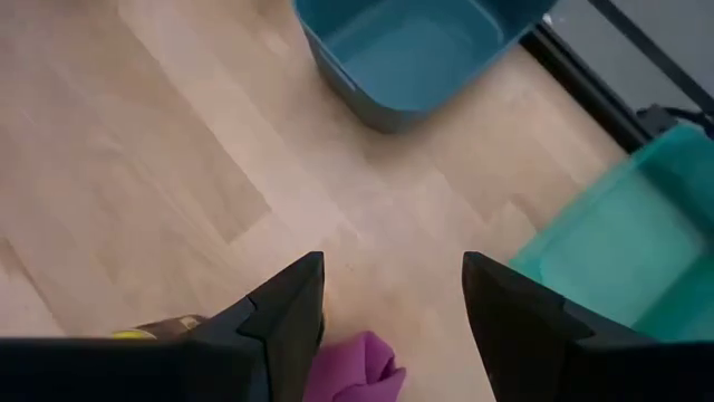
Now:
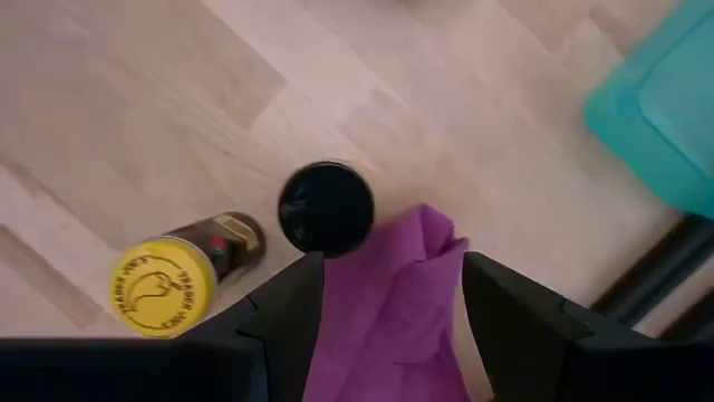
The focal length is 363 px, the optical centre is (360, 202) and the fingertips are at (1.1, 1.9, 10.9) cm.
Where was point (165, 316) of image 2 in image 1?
out of view
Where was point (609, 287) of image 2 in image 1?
out of view
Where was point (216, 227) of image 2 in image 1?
[180, 326]
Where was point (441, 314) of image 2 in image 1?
out of view
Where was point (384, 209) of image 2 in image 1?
[333, 332]
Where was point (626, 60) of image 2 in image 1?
[539, 235]
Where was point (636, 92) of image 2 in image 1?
[540, 257]
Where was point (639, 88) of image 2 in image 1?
[542, 255]
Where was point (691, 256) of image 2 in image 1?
out of view
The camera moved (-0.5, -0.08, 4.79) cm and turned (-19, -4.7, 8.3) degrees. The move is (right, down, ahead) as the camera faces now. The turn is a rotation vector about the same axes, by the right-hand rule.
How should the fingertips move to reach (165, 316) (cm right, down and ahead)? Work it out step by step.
Same point in image 1: out of view, so can't triangulate
Depth ~ 17.3 cm
Right of the camera = (x - centre x) * depth / focal length = (165 - 360) * 17.3 / 363 = -9.3 cm
Down from the camera = (y - centre y) * depth / focal length = (316 - 202) * 17.3 / 363 = 5.4 cm
Offset = (right, down, depth) - fingertips = (-9.3, 5.4, 17.3) - (1.1, 1.9, 10.9) = (-10.4, 3.5, 6.4) cm
Between the fingers? no
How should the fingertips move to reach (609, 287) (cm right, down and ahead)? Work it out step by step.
Same point in image 1: out of view, so can't triangulate
Depth ~ 27.4 cm
Right of the camera ~ 19.1 cm
Down from the camera ~ 6.5 cm
Offset = (right, down, depth) - fingertips = (19.1, 6.5, 27.4) - (1.1, 1.9, 10.9) = (18.0, 4.6, 16.5) cm
Between the fingers? no
